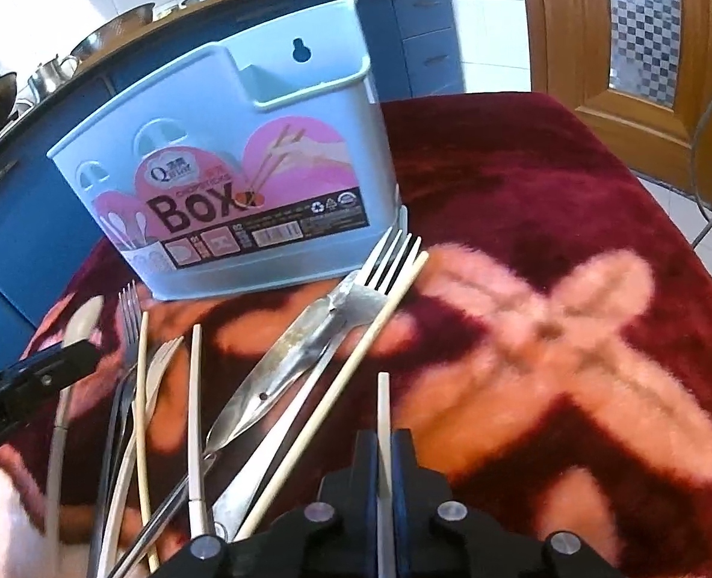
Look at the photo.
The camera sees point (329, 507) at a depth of 2.8 inches.
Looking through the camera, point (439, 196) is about 9.5 inches away.
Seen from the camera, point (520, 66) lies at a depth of 46.1 inches.
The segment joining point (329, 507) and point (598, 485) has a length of 3.6 inches.
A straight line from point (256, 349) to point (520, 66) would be 60.1 inches long.
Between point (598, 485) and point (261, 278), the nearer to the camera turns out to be point (598, 485).
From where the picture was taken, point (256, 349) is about 7.1 inches away.
